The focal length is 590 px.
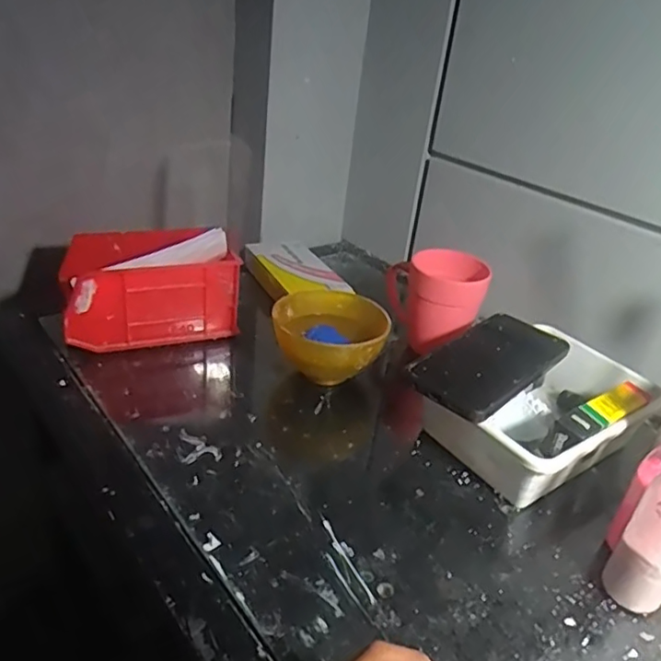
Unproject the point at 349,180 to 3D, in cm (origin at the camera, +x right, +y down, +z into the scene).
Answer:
(2.7, -21.4, 85.0)

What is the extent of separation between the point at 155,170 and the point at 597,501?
619mm

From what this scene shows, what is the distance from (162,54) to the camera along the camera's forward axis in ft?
2.032

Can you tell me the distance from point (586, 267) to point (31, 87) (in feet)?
1.842

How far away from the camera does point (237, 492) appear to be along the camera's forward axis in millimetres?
440

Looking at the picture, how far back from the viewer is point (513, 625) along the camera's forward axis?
37.2 centimetres

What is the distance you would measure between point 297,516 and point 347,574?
0.188ft

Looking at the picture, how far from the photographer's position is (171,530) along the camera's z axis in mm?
404

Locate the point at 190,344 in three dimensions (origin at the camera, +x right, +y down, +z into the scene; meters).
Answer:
(-0.141, 0.014, 0.594)

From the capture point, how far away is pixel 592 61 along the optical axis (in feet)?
2.457

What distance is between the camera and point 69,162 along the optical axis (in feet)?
2.106

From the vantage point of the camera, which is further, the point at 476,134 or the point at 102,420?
the point at 476,134

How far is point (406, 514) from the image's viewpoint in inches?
17.28

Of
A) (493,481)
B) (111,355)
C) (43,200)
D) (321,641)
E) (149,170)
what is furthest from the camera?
(149,170)

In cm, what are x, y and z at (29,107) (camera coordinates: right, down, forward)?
(-26.3, -19.5, 51.8)

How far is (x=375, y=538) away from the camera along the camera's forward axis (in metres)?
0.418

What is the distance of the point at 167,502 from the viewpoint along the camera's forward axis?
42.7cm

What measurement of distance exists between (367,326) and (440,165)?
277 millimetres

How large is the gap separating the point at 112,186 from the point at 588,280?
56.9cm

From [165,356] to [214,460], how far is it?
0.503ft

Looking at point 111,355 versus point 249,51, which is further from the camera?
point 249,51

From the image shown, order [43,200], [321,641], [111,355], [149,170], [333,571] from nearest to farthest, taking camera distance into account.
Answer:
1. [321,641]
2. [333,571]
3. [111,355]
4. [43,200]
5. [149,170]

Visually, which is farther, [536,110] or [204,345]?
[536,110]
